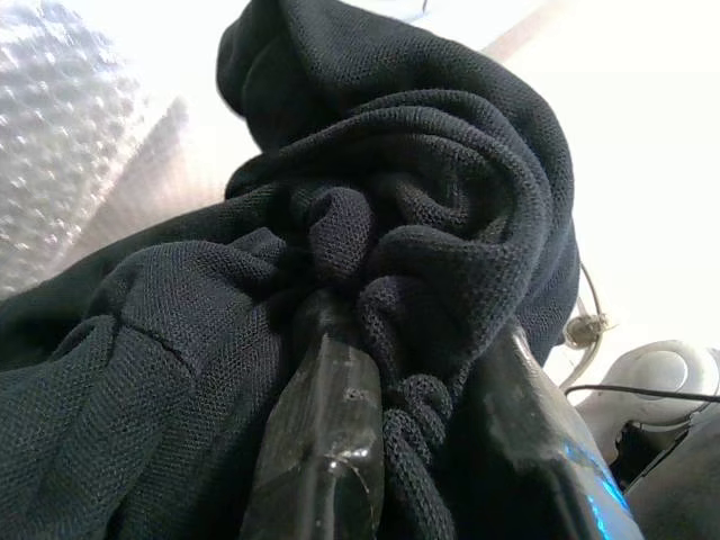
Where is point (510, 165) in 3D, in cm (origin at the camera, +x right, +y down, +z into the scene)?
(2.3, -1.7, 7.1)

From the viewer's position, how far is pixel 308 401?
0.06m

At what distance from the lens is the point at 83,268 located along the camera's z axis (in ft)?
0.39

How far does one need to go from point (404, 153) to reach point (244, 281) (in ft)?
0.14

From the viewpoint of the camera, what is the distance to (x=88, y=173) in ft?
0.57

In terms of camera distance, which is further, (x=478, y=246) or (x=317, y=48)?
(x=317, y=48)

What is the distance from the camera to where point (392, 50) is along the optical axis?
94 mm

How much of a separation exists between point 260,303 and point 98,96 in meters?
0.12

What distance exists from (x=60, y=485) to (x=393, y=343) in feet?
0.17

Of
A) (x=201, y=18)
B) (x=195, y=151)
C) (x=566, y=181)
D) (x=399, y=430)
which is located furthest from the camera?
(x=195, y=151)

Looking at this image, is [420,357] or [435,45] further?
[435,45]

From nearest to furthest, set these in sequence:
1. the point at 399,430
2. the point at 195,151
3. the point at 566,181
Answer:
1. the point at 399,430
2. the point at 566,181
3. the point at 195,151

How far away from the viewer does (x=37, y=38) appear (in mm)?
130

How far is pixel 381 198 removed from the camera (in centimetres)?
8.6

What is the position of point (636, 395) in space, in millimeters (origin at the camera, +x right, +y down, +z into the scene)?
(204, 94, 337)

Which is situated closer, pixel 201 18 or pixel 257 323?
pixel 257 323

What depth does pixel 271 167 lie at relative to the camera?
0.362 ft

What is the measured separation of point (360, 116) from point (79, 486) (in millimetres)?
77

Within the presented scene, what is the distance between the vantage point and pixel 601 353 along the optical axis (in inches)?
20.84

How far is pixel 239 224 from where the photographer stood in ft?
0.36

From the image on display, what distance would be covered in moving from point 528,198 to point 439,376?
0.03 m

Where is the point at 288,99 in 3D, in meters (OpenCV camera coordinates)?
(-0.020, -0.044, 0.113)

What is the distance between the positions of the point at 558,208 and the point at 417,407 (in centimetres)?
4.5
